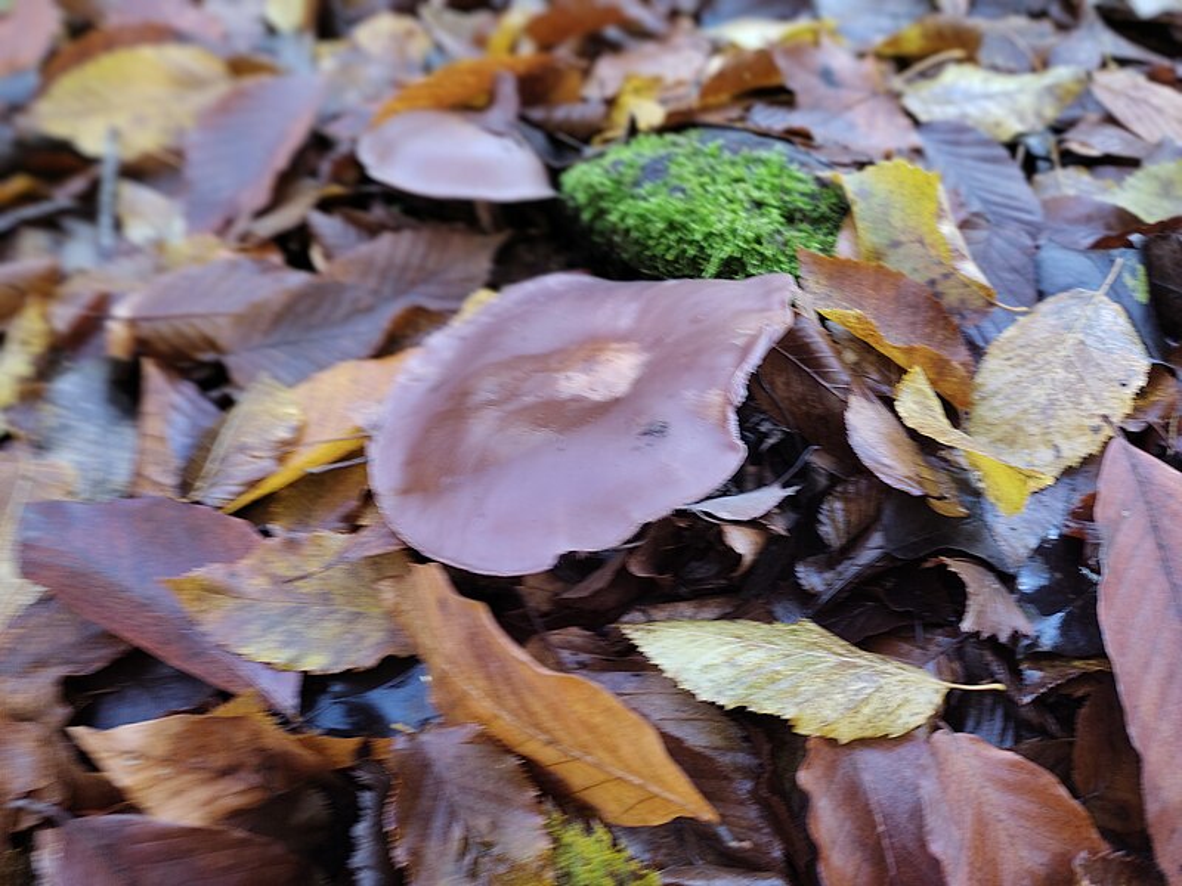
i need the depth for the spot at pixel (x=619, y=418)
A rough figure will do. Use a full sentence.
The distance between the camera and the spot at pixel (x=619, y=418) comes out to 265 mm.
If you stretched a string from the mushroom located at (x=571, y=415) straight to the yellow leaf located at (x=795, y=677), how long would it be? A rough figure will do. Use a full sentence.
From the mushroom located at (x=571, y=415) to the yellow leaf located at (x=795, y=677) it is 70 mm.
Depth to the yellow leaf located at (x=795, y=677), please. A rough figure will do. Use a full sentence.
In camera coordinates, the yellow leaf located at (x=795, y=677) has a depth of 254 mm.
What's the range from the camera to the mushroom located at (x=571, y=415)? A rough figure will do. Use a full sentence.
By my estimate, the mushroom located at (x=571, y=415) is 272 mm from the camera.
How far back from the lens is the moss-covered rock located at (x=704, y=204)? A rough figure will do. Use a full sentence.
The estimated depth of the moss-covered rock located at (x=704, y=204) from the camera is 339 mm.
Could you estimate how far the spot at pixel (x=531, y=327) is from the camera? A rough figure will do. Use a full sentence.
Looking through the camera, the spot at pixel (x=531, y=327) is about 305 mm away.
